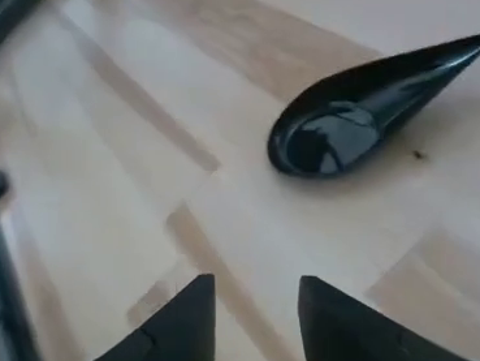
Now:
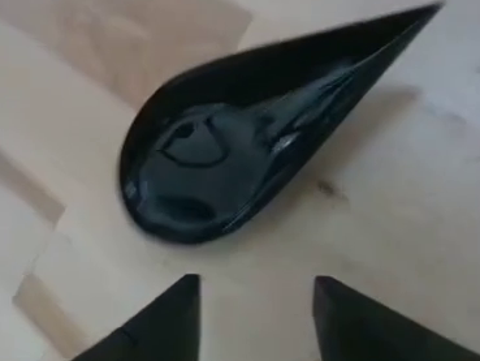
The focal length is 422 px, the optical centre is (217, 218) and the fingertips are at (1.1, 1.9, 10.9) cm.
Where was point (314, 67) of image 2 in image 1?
[405, 74]
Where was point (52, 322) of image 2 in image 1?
[192, 242]
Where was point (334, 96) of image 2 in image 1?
[420, 92]
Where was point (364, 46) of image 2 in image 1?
[441, 61]
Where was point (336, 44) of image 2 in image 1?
[420, 60]
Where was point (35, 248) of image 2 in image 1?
[191, 187]
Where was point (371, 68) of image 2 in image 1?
[445, 74]
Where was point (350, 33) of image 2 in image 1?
[430, 52]
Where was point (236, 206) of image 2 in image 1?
[350, 154]
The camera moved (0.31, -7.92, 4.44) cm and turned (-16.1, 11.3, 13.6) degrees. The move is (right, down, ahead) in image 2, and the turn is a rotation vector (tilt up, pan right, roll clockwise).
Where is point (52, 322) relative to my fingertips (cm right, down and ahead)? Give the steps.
Match in image 1: (192, 242)
Lens distortion: small
With the camera's turn undone = (192, 242) rotated by (16.1, -11.3, -13.6) degrees = (97, 137)
Parallax in y = 137 - 322 = -185 px
Pixels from centre = 137 - 218 = -81 px
Depth = (focal length * move down - pixels from centre * move ahead) / parallax = (422 * (-7.92) - (-81) * 4.44) / (-185) = (-3342.24 - (-359.64)) / (-185) = -2982.6 / (-185) = 16.1 cm
Right of the camera = (x - centre x) * depth / focal length = (52 - 217) * 16.1 / 422 = -6.3 cm
Down from the camera = (y - centre y) * depth / focal length = (322 - 218) * 16.1 / 422 = 4.0 cm
From the fingertips = (right, down, depth) - fingertips = (-6.3, 4.0, 16.1) - (1.1, 1.9, 10.9) = (-7.4, 2.1, 5.2) cm
Between the fingers? no
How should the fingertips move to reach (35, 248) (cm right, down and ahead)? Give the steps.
Match in image 1: (191, 187)
Lens distortion: small
With the camera's turn undone = (191, 187) rotated by (16.1, -11.3, -13.6) degrees = (79, 78)
Parallax in y = 78 - 248 = -170 px
Pixels from centre = 78 - 218 = -140 px
Depth = (focal length * move down - pixels from centre * move ahead) / parallax = (422 * (-7.92) - (-140) * 4.44) / (-170) = (-3342.24 - (-621.6)) / (-170) = -2720.64 / (-170) = 16.0 cm
Right of the camera = (x - centre x) * depth / focal length = (35 - 217) * 16.0 / 422 = -6.9 cm
Down from the camera = (y - centre y) * depth / focal length = (248 - 218) * 16.0 / 422 = 1.1 cm
From the fingertips = (right, down, depth) - fingertips = (-6.9, 1.1, 16.0) - (1.1, 1.9, 10.9) = (-8.0, -0.8, 5.1) cm
Between the fingers? no
